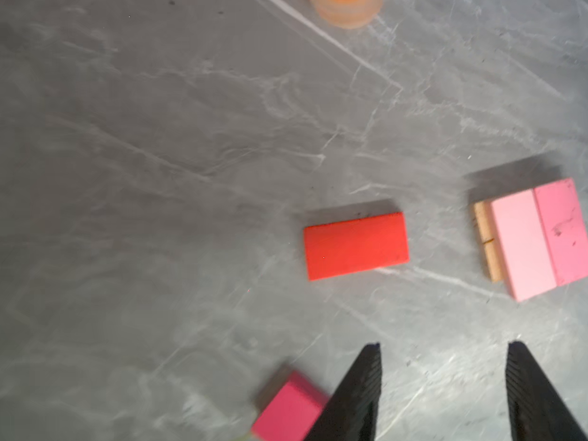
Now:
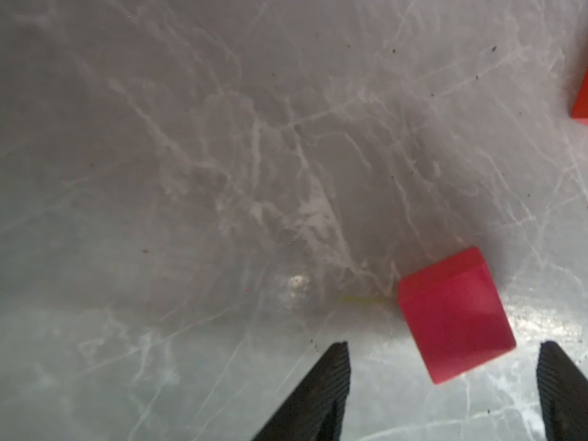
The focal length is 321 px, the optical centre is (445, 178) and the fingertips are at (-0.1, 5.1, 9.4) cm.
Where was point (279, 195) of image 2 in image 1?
[168, 407]
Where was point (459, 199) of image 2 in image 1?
[273, 349]
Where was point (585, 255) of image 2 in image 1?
[360, 337]
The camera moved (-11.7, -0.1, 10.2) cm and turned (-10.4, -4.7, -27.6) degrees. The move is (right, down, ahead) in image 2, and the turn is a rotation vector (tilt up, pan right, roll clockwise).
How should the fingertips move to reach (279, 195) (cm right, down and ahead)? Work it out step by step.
In image 1: (168, 407)
Lens distortion: small
With the camera's turn undone = (168, 407) rotated by (10.4, 4.7, 27.6) degrees = (176, 196)
Parallax in x = 176 − 279 = -103 px
Pixels from centre = 176 − 445 = -269 px
Depth = (focal length × move right − pixels from centre × move ahead) / parallax = (321 × (-11.7) − (-269) × 10.2) / (-103) = (-3755.7 − (-2743.8)) / (-103) = -1011.9 / (-103) = 9.8 cm
Right of the camera = (x − centre x) × depth / focal length = (279 − 445) × 9.8 / 321 = -5.1 cm
Down from the camera = (y − centre y) × depth / focal length = (195 − 178) × 9.8 / 321 = 0.5 cm
Offset = (right, down, depth) − fingertips = (-5.1, 0.5, 9.8) − (-0.1, 5.1, 9.4) = (-5.0, -4.6, 0.4) cm
Between the fingers? no
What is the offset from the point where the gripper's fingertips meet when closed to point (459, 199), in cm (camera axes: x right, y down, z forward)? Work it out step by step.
In image 1: (273, 349)
Lens distortion: small
With the camera's turn undone = (273, 349) rotated by (10.4, 4.7, 27.6) degrees = (272, 195)
Parallax in x = 272 − 459 = -187 px
Pixels from centre = 272 − 445 = -173 px
Depth = (focal length × move right − pixels from centre × move ahead) / parallax = (321 × (-11.7) − (-173) × 10.2) / (-187) = (-3755.7 − (-1764.6)) / (-187) = -1991.1 / (-187) = 10.6 cm
Right of the camera = (x − centre x) × depth / focal length = (459 − 445) × 10.6 / 321 = 0.5 cm
Down from the camera = (y − centre y) × depth / focal length = (199 − 178) × 10.6 / 321 = 0.7 cm
Offset = (right, down, depth) − fingertips = (0.5, 0.7, 10.6) − (-0.1, 5.1, 9.4) = (0.6, -4.4, 1.2) cm
Between the fingers? no
